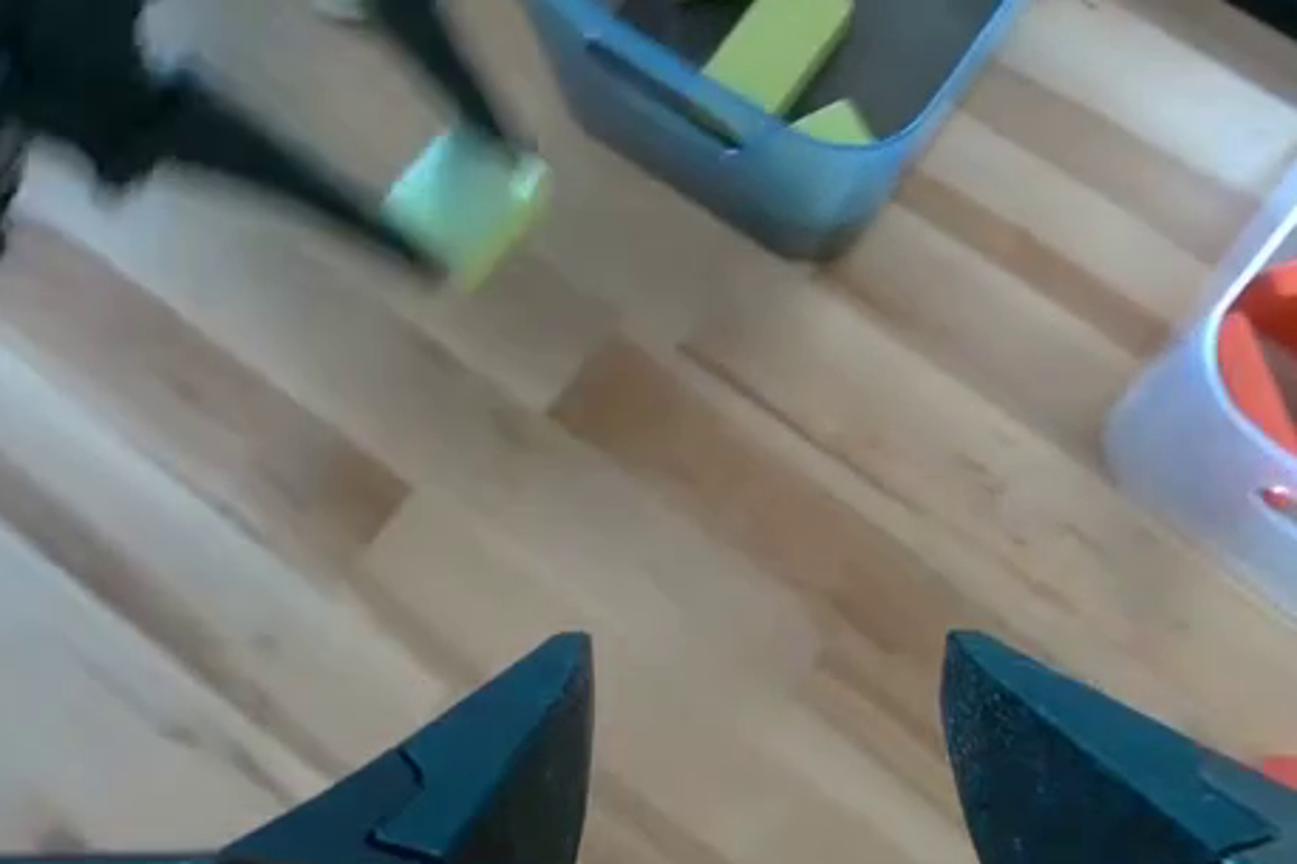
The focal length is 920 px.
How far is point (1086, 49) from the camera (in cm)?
33.1
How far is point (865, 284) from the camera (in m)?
0.31
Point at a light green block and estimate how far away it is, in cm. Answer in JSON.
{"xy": [468, 196], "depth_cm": 22.2}
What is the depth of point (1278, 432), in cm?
27.1
